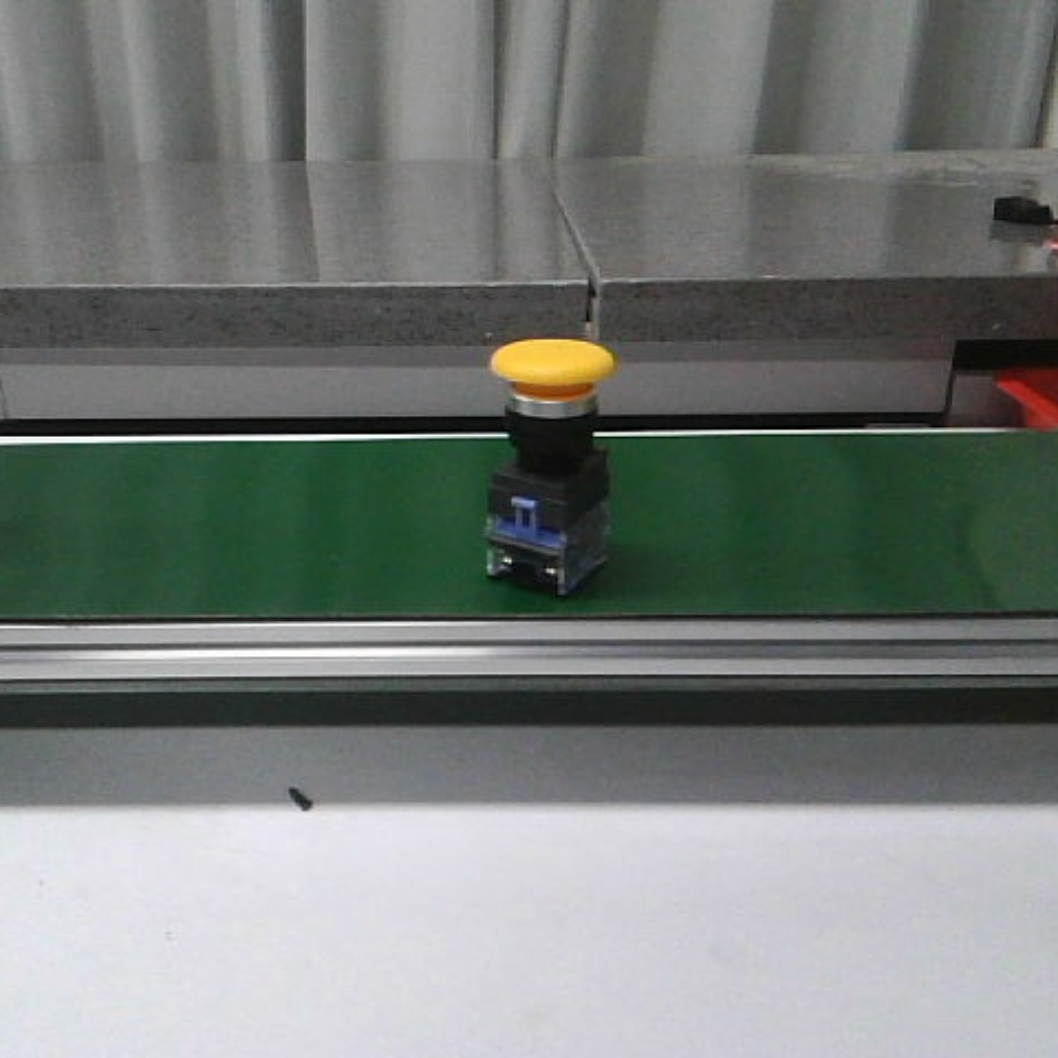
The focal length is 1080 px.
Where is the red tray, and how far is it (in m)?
(1056, 393), 0.657 m
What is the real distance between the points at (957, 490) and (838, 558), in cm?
8.1
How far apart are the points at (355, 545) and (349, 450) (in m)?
0.09
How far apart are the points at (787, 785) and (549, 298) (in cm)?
35.4
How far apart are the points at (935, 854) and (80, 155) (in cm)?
123.7
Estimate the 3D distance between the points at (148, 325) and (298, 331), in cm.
9.0
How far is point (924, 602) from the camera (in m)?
0.34
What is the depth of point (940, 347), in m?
0.67
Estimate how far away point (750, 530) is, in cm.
38.6
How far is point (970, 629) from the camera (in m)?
0.34
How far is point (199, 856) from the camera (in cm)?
33.9
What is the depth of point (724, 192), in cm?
125.2
